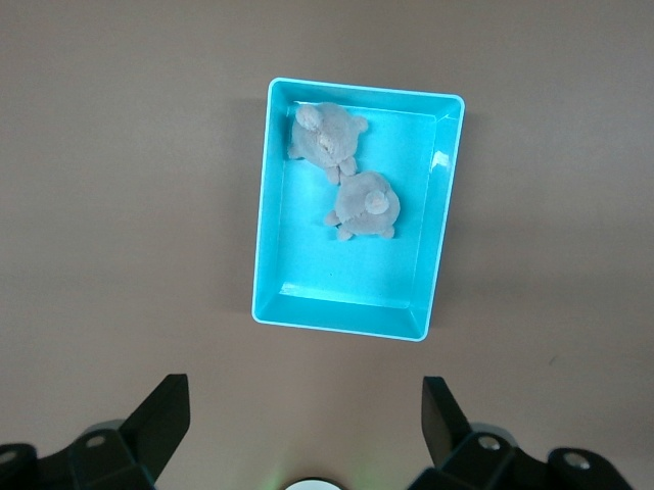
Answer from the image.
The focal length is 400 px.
What is the depth value of the spot at pixel (102, 143)? Roughly 60.7 cm.
What's the range from the camera to the spot at pixel (311, 332)? Roughly 65.1 cm.
What's the distance between the spot at pixel (635, 298) and the spot at pixel (466, 395)? Roughly 30.4 cm.
Say whether the spot at pixel (131, 154) is located less than 100 cm from the camera that shot this. Yes.
how far the spot at pixel (131, 74) from the spot at pixel (311, 332) Roughly 48.3 cm.
